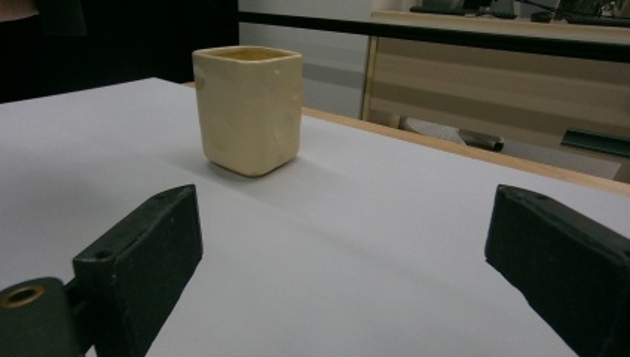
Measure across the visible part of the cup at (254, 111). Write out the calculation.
Actual span ~ 9.7 cm
Endpoints: (198, 111), (300, 111)
Span in pixels = 300 - 198 = 102 px
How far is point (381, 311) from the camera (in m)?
0.187
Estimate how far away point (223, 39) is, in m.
1.436
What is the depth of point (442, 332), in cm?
17.6
